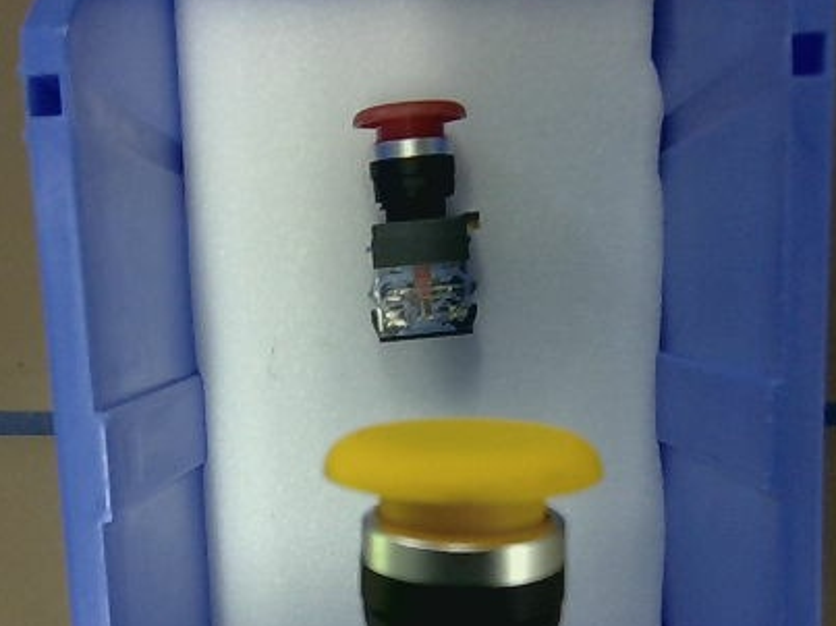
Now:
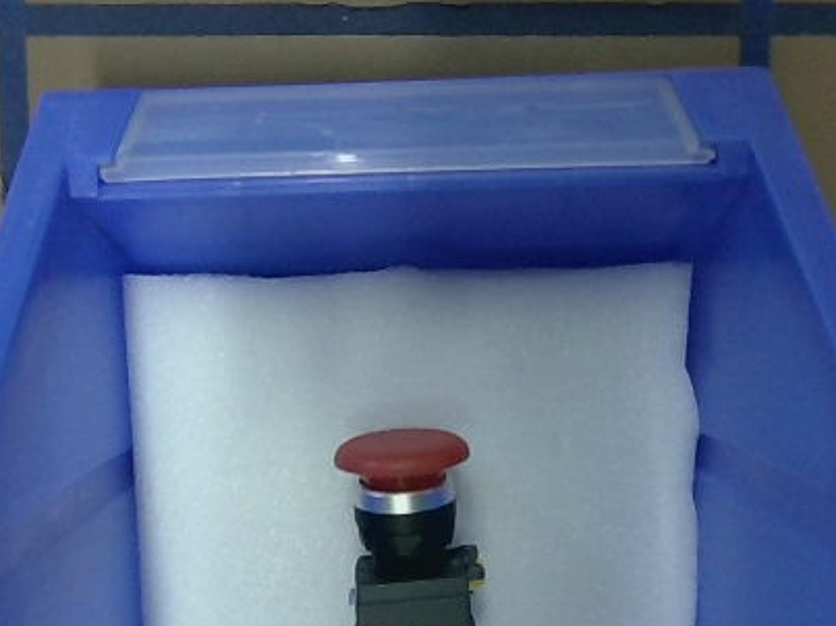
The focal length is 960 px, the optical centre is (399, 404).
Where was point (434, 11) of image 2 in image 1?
out of view
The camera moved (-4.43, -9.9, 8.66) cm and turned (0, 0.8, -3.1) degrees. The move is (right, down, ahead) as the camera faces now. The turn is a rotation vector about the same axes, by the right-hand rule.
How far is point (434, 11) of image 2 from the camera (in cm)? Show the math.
Same point in image 1: out of view, so can't triangulate
Estimated depth ≈ 30.2 cm
